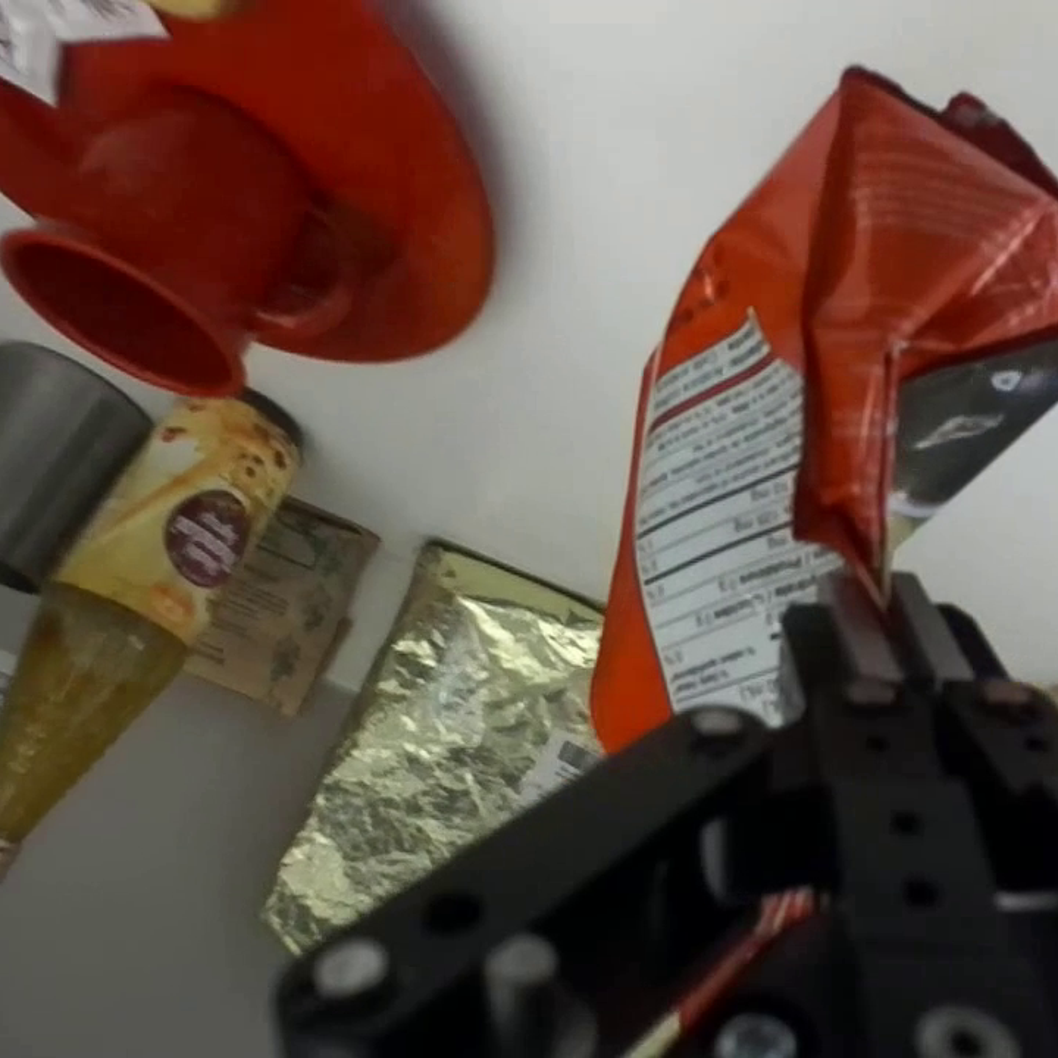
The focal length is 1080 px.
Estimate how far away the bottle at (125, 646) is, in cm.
54.3
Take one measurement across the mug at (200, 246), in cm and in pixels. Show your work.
Physical size ~ 10.6 cm
Endpoints: (102, 357), (287, 150)
Apparent size = sqrt((287 - 102)**2 + (357 - 150)**2) = 278 px
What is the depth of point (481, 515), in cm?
63.5
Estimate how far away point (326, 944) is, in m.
0.089
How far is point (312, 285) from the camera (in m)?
0.424
